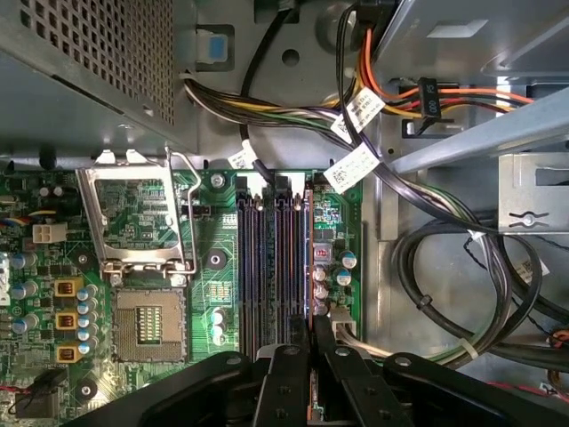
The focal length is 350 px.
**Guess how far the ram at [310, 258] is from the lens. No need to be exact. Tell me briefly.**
Somewhere near 186 mm.

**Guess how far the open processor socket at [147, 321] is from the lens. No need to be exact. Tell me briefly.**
Somewhere near 196 mm.

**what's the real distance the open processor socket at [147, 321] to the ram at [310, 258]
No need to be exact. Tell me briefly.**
99 mm

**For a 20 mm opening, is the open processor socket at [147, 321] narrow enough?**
No.

